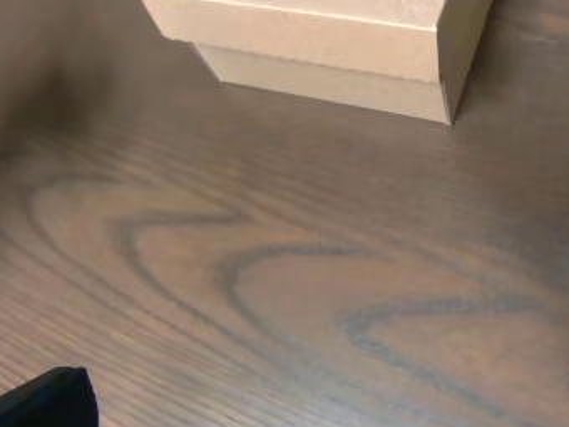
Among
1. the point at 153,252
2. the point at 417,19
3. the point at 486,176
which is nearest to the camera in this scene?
the point at 417,19

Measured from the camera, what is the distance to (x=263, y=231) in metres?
0.38

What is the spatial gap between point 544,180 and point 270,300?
0.19 m

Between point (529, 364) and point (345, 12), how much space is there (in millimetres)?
218

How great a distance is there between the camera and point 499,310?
30.6 centimetres

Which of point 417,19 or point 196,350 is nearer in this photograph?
point 417,19

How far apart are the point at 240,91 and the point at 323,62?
4.78 inches

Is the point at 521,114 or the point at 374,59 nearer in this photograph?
the point at 374,59

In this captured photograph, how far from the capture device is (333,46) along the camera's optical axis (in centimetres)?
31.1

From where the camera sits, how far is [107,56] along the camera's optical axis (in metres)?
0.50

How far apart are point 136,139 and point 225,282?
0.15 m

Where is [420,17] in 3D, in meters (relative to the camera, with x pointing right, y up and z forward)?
(0.070, 0.101, 0.271)

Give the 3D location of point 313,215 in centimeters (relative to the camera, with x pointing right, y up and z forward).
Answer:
(2.1, -0.1, 37.2)

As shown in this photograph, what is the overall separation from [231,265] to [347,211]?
88mm

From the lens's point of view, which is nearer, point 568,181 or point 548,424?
point 548,424

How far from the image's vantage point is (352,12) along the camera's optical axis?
287mm

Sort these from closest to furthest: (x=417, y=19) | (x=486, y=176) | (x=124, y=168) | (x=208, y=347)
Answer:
(x=417, y=19) → (x=486, y=176) → (x=208, y=347) → (x=124, y=168)

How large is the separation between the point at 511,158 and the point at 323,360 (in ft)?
0.57

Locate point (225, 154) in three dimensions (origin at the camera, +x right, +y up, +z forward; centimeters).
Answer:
(-4.4, 4.4, 41.6)

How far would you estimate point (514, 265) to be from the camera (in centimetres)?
31.1

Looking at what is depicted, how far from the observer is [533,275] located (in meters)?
0.31

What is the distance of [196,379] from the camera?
0.36 meters

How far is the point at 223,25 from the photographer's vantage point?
0.34 m
